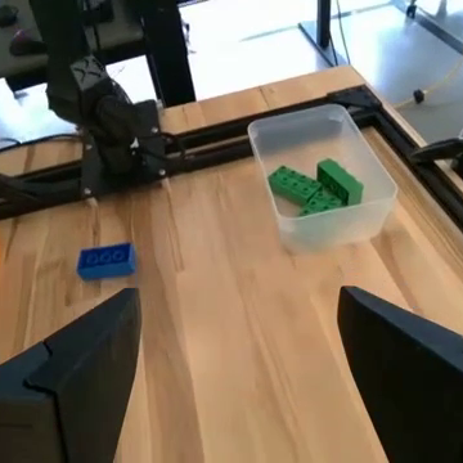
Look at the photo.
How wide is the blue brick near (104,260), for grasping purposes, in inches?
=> 1.5 inches.
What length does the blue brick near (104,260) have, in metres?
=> 0.071 metres.
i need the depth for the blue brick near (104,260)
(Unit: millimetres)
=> 493 millimetres.
